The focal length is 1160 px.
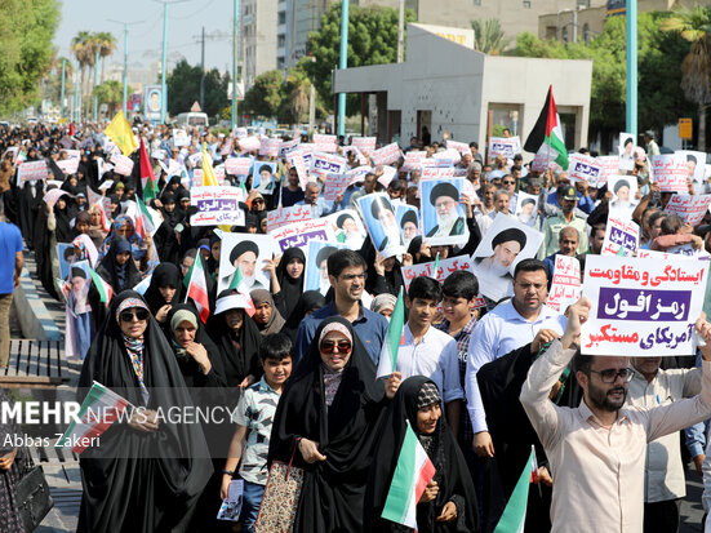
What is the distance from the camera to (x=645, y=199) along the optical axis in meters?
12.9

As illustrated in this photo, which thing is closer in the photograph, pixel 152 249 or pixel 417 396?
pixel 417 396

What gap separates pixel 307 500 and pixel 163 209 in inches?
336

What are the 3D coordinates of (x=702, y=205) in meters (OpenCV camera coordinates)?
(3.61, -0.63, 12.02)

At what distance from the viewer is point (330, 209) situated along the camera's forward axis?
1399 centimetres

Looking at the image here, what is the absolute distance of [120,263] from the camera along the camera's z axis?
9951 millimetres

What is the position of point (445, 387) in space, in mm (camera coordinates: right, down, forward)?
(453, 608, 5800)

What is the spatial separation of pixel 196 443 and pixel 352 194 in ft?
25.1

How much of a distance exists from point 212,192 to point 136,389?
5.49m

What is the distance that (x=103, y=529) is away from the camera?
228 inches

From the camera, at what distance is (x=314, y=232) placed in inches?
368

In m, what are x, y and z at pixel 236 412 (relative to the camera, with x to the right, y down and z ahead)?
(-0.60, 0.74, 5.85)

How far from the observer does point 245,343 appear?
22.4ft

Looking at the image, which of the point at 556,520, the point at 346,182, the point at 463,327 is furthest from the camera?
the point at 346,182

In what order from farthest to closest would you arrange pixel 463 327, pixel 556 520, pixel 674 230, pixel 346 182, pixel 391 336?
pixel 346 182 → pixel 674 230 → pixel 463 327 → pixel 391 336 → pixel 556 520

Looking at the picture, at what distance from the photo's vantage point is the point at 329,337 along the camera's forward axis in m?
5.28

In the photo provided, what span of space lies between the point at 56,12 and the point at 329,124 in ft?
87.5

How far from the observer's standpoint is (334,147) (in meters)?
20.4

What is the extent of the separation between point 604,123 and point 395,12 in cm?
3016

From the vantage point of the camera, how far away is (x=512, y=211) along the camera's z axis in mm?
12722

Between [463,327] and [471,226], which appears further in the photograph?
[471,226]

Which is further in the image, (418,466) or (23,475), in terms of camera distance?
(23,475)

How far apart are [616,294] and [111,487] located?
111 inches
